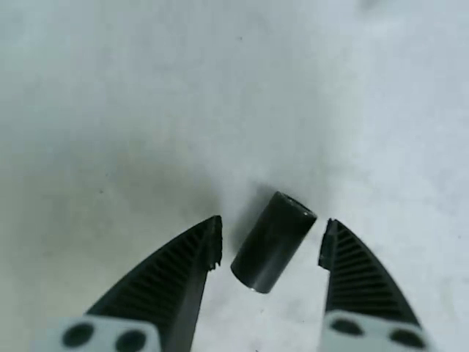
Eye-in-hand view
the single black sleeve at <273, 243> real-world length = 3.6 centimeters
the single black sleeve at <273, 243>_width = 1.8 centimeters
